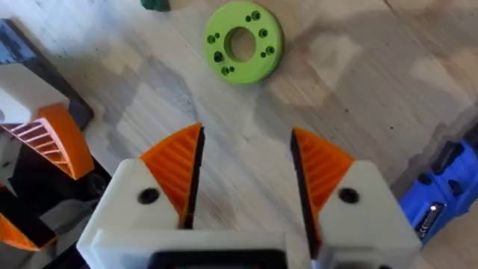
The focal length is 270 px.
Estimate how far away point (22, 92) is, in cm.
19.2
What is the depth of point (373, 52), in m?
0.277
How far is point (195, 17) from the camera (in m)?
0.324
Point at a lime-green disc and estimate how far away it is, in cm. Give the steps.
Location: (240, 15)
Opposite edges: (204, 42), (281, 42)
Apparent size = 281 − 204 = 77 px
Actual size ≈ 8.7 cm
Depth = focal length × actual size / apparent size = 270 × 8.7 / 77 = 30.5 cm
